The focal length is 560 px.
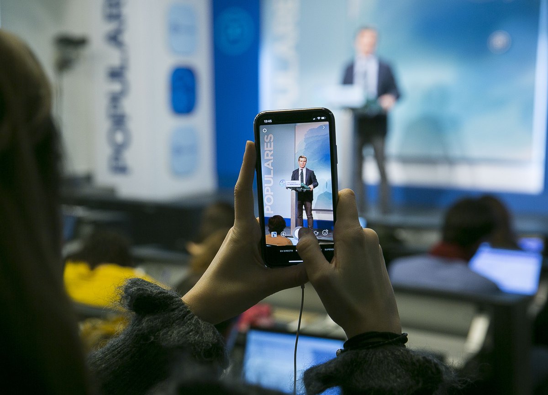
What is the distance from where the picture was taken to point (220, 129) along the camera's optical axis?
6770 millimetres

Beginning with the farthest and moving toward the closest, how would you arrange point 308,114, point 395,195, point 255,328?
point 395,195, point 255,328, point 308,114

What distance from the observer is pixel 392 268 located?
266cm

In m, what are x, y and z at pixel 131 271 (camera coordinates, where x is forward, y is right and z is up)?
(2.03, -0.52, -0.27)

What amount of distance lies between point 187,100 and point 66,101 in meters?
1.53

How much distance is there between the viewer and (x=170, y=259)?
2.61 m

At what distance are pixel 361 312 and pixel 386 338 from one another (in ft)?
0.13

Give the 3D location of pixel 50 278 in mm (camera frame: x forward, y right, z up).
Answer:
(427, -172, -62)

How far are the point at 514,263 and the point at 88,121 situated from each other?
5.64 m

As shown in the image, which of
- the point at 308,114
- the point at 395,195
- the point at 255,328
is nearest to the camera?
the point at 308,114

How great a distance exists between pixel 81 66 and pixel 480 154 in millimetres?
4527

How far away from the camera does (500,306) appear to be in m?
1.69

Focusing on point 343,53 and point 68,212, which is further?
point 343,53

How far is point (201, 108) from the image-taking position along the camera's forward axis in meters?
6.57

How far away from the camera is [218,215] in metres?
2.73

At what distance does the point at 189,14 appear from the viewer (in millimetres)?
6293

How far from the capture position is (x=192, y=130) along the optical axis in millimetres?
6473

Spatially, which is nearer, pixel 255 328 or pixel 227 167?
pixel 255 328

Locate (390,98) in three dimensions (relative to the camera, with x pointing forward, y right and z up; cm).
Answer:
(492, 103, 88)

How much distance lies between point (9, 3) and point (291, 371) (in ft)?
22.1

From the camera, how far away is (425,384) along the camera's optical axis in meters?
0.60

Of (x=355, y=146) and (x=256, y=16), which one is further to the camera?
(x=256, y=16)

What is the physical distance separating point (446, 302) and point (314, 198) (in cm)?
123
